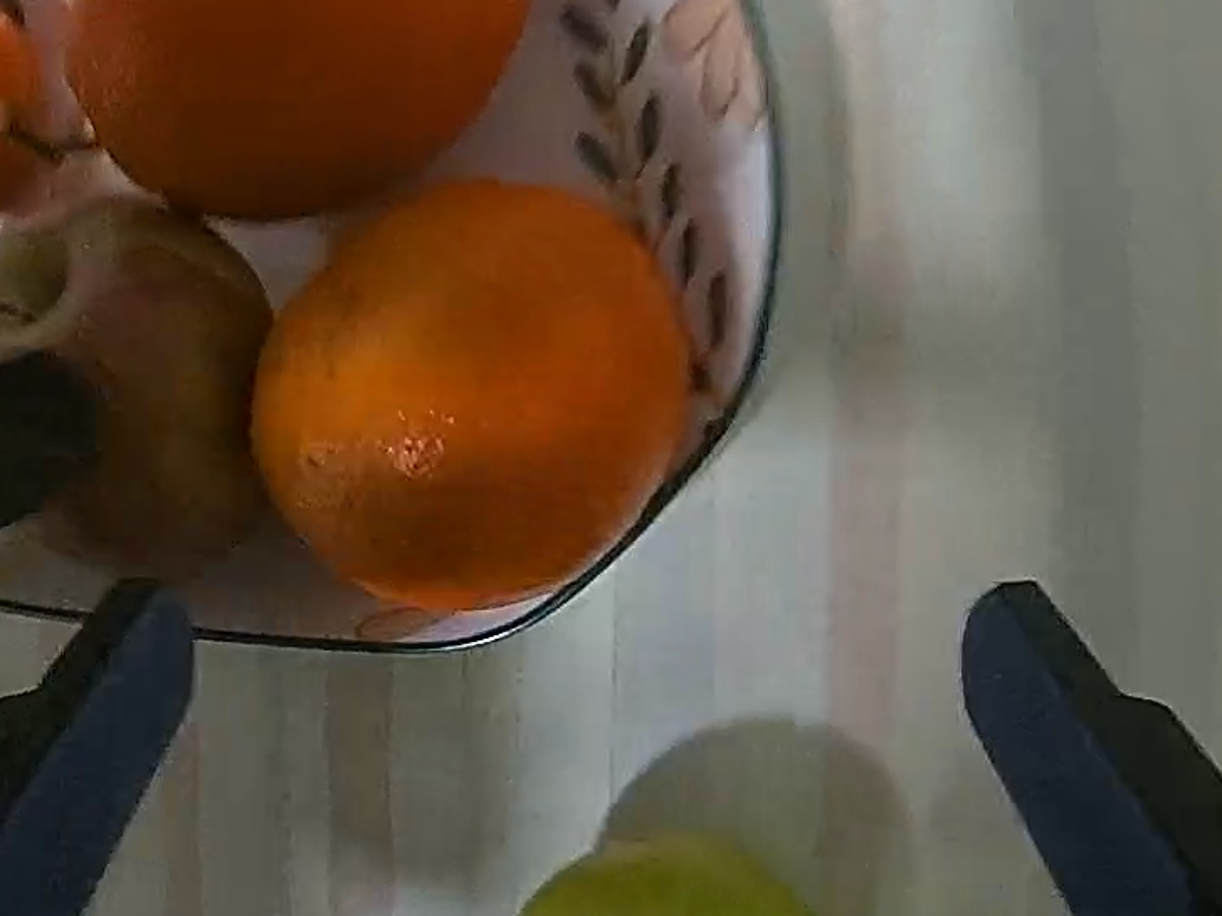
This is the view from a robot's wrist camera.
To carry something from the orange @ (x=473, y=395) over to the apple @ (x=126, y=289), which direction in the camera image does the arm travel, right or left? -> left
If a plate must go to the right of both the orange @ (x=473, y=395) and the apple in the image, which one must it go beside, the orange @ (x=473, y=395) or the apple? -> the orange
